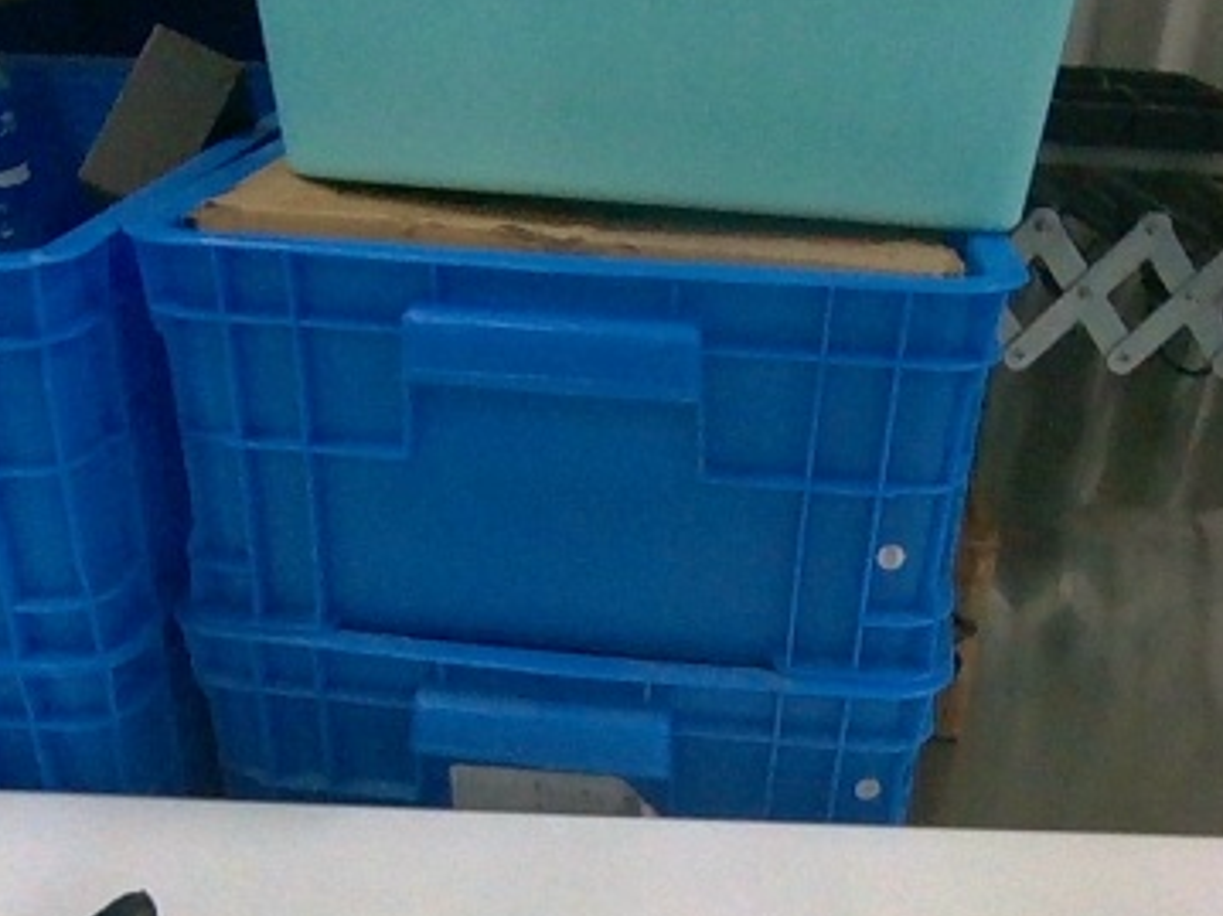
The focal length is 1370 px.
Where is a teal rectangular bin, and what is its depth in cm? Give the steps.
Position in the image: (655, 52)
Endpoints: (263, 32), (1052, 78)
Span in pixels = sqrt((1052 - 263)^2 + (78 - 32)^2) = 790 px
True span: about 29.7 cm
Depth = focal length * true span / span in pixels = 1370 * 29.7 / 790 = 51.5 cm
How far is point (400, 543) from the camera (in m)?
0.526
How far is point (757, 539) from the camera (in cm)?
51.5
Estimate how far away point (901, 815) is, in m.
0.578
